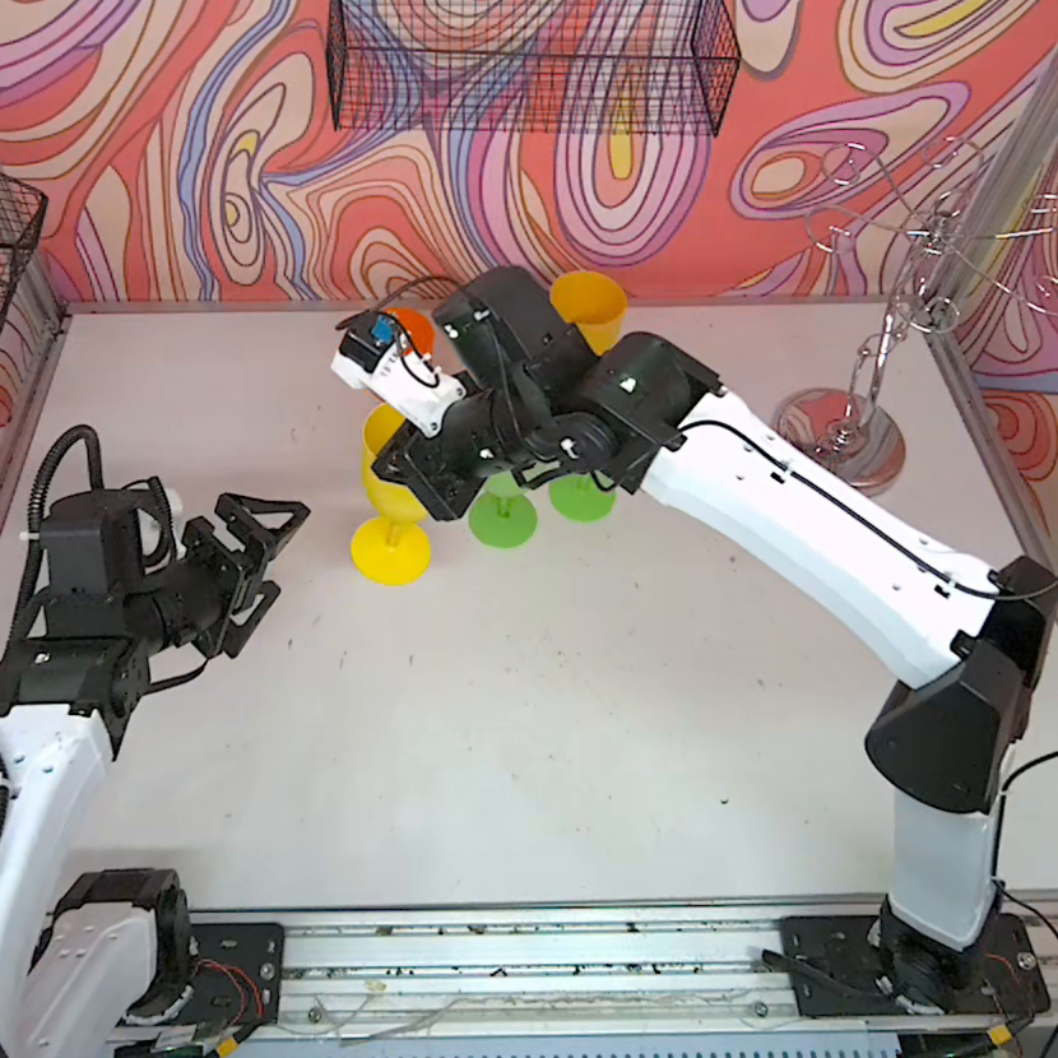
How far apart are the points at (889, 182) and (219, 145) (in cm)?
81.9
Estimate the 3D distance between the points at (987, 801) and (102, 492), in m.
0.584
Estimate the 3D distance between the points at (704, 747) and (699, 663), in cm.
8.6
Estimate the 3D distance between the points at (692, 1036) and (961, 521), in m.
0.605
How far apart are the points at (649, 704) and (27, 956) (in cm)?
58.7
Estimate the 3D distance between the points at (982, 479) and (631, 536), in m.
0.423
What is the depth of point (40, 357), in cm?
123.9
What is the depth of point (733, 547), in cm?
100.3
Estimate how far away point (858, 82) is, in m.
1.054
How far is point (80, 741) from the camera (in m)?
0.529
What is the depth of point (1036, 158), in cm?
108.8
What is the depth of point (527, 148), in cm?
111.7
